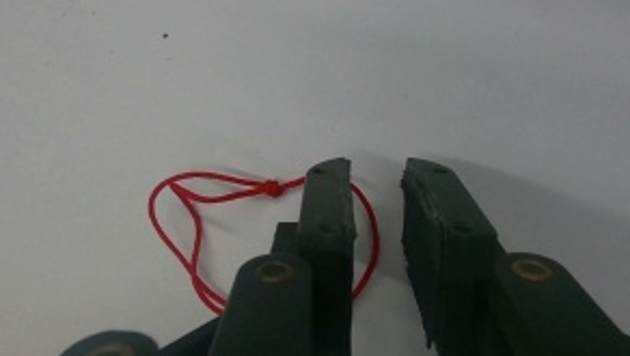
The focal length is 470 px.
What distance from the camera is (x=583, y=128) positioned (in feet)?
0.345

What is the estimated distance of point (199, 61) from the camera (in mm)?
141

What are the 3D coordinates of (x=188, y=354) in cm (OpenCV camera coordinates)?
(-1.7, 2.4, 6.3)

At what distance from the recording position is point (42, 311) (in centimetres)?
13.8

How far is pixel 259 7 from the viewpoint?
13.9cm

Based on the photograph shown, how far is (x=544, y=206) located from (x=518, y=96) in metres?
0.027

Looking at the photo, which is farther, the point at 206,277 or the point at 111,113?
the point at 111,113

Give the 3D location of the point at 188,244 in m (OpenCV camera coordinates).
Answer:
(-0.034, 0.018, 0.129)

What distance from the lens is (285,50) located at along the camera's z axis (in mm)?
133

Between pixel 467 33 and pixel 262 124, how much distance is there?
0.059 m

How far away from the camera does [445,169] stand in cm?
9.1

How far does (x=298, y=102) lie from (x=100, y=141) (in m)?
0.064

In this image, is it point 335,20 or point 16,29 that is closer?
point 335,20

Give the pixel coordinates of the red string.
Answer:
(203,218)

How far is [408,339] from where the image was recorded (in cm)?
10.7

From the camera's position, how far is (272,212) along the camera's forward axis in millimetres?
124

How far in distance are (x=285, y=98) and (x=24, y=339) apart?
10.2cm

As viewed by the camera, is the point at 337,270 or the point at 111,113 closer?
the point at 337,270
